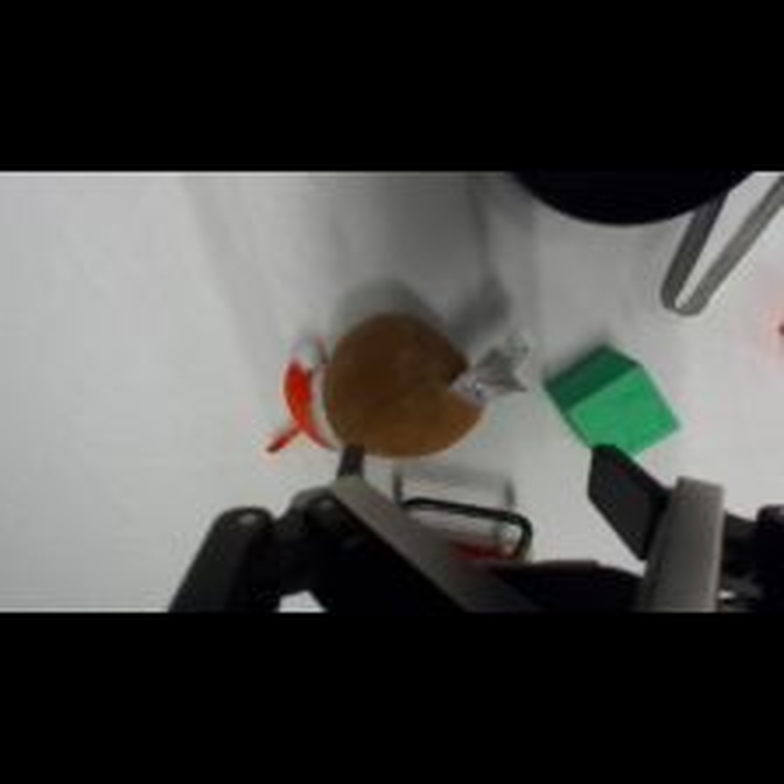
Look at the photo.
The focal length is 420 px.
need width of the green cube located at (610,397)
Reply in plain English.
I'd say 5.5 cm.
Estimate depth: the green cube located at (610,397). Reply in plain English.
Estimated at 28.0 cm.
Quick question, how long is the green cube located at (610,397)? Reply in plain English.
About 7.8 cm, I think.
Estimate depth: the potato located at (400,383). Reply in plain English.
The camera is 25.5 cm from the potato located at (400,383).
